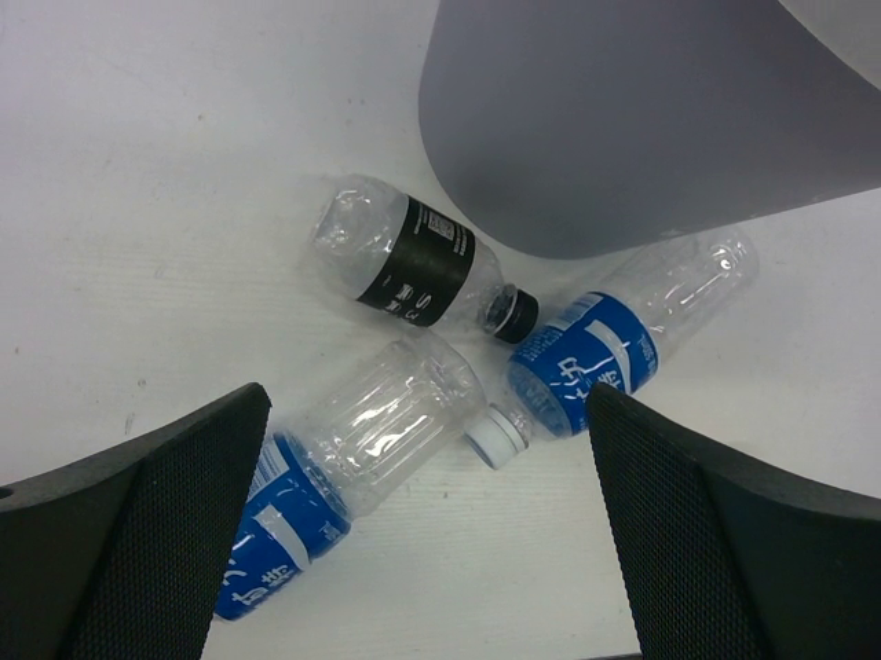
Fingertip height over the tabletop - 175 millimetres.
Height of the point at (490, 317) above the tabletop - 25 millimetres.
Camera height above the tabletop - 322 millimetres.
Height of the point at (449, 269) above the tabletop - 61 millimetres.
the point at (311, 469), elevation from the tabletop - 54 millimetres.
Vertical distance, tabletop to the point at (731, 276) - 53 millimetres.
